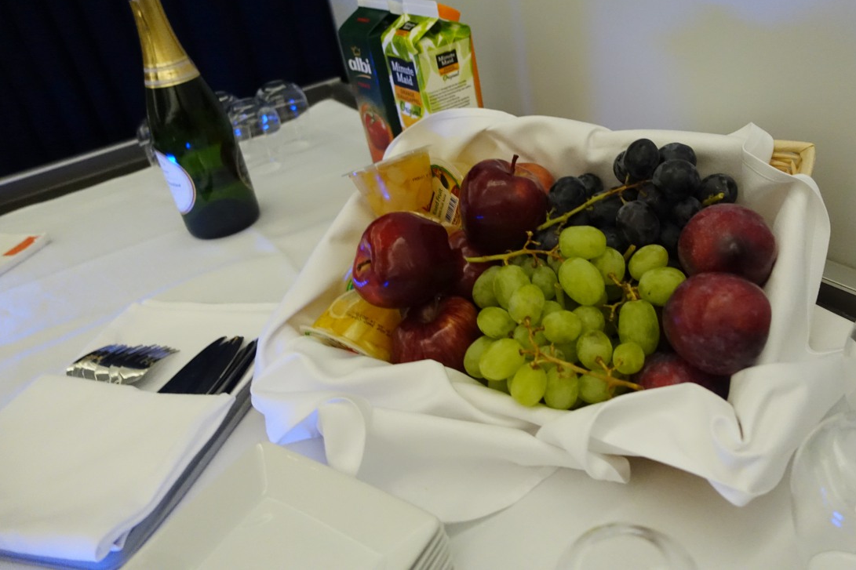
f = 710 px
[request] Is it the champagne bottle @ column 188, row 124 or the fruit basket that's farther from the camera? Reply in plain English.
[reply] The champagne bottle, by depth.
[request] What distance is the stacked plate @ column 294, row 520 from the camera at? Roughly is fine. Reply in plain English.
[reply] Close to 39 cm.
